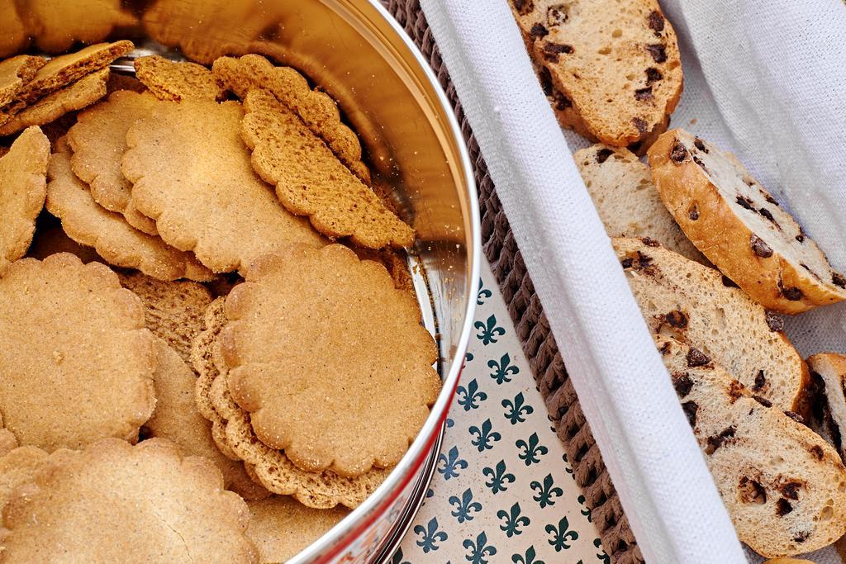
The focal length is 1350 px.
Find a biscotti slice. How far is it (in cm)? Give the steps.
Location: (715, 320)
Edge pixels: (611, 239), (803, 391)
Span in the image = sqrt((803 - 611)^2 + (391 - 239)^2) = 245 px
True span ≈ 8.1 cm
Distance from the camera = focal length * true span / span in the image = 1350 * 8.1 / 245 = 44.6 cm
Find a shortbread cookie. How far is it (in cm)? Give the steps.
Location: (328, 359)
Edge pixels: (262, 258), (396, 462)
Span in the image = sqrt((396 - 262)^2 + (462 - 258)^2) = 244 px
True span ≈ 7.1 cm
Distance from the camera = focal length * true span / span in the image = 1350 * 7.1 / 244 = 39.3 cm
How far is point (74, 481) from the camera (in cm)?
36.7
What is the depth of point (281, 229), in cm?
41.7
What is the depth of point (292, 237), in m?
0.417
